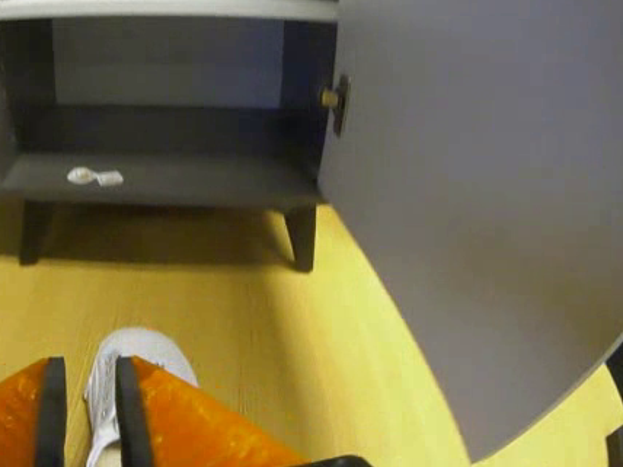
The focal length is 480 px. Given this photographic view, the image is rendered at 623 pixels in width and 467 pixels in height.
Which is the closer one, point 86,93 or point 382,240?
point 382,240

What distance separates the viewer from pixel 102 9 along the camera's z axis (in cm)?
31.9

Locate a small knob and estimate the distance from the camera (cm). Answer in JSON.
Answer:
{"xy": [334, 96], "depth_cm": 42.1}

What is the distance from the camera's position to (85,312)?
42.3 cm

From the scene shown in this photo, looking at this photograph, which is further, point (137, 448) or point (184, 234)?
point (184, 234)

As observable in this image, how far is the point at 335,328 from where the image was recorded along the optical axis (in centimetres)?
48.7

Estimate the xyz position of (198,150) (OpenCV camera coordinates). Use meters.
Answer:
(-0.128, -0.109, 0.527)

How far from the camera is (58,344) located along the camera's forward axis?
0.38 metres

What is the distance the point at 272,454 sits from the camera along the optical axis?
0.10 m

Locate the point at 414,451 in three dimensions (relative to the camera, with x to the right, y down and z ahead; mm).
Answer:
(113, 208, 366)

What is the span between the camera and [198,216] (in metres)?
0.62

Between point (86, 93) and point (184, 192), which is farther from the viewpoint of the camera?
point (86, 93)

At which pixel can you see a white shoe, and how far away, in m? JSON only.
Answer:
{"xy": [134, 342], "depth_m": 0.360}

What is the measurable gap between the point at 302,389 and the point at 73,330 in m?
0.22

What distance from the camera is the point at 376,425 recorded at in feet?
1.26

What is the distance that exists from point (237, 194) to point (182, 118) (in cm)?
24.0

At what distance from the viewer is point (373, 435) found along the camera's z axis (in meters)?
0.38

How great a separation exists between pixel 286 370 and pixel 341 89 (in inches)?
11.26

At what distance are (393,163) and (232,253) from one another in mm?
288
